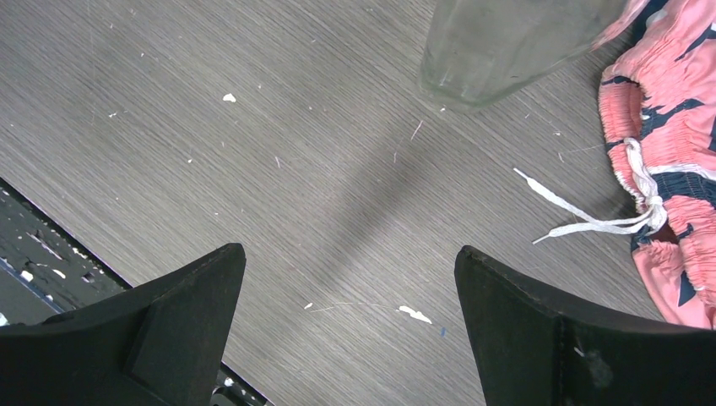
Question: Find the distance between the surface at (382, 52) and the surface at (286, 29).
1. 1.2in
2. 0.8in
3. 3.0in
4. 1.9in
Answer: 3

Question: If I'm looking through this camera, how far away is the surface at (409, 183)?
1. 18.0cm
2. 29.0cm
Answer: 2

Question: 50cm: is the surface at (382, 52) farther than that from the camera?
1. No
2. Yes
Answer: 1

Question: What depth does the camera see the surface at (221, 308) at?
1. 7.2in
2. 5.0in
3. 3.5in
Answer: 2

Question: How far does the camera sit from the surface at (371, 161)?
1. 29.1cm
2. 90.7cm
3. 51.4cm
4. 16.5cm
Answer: 1

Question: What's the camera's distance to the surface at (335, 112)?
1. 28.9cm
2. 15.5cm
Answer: 1

